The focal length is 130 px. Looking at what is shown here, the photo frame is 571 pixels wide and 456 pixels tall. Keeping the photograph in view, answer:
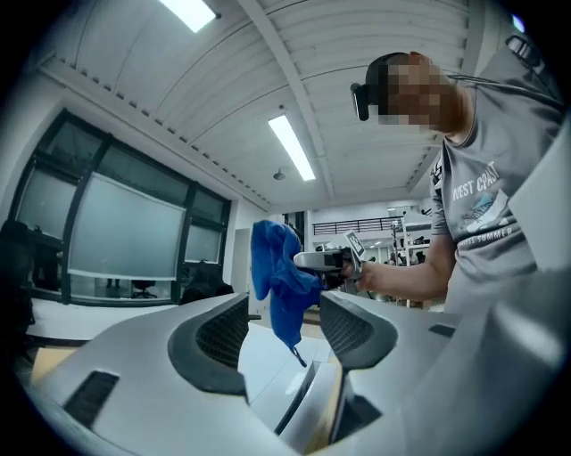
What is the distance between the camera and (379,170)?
2.291 m

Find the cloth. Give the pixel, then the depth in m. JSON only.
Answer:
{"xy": [282, 286], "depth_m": 0.183}

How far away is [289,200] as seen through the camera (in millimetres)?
3938

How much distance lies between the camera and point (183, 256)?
1987 millimetres

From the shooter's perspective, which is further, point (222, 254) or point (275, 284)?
point (222, 254)

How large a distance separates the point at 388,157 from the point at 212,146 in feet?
9.951

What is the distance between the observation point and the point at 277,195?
11.868 ft

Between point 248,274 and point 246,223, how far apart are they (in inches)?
50.70

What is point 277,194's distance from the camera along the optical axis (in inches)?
140.02

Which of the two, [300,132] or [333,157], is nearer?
[300,132]

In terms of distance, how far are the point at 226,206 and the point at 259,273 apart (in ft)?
10.824

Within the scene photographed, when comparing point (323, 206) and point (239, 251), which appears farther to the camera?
point (323, 206)

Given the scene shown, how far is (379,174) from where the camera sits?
2395 mm

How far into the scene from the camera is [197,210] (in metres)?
2.447

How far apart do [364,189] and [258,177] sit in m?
2.569

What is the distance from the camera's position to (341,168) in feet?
7.861

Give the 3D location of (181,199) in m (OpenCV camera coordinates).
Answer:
(-1.992, -0.553, 2.152)

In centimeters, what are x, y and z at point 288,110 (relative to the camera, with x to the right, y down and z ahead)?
(2.2, -146.3, 135.2)
